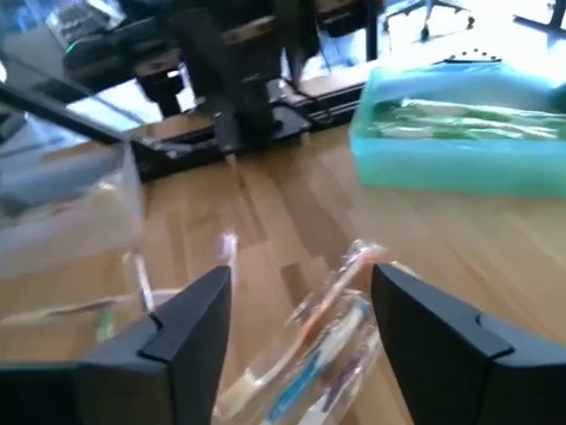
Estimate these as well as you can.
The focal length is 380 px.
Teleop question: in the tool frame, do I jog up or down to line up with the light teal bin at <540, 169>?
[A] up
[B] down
B
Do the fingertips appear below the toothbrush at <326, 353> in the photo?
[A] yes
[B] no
B
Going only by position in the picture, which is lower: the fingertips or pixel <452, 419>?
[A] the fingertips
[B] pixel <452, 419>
B
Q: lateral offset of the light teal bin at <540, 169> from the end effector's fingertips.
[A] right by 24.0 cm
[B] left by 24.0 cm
A
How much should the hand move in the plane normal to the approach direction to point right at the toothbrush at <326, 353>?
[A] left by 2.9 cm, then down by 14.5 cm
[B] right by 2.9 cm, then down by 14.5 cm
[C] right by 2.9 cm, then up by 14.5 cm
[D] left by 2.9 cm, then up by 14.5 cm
B
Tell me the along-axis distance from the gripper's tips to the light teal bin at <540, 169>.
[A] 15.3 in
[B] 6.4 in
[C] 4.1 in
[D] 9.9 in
D
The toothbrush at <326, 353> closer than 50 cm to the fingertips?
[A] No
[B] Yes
B
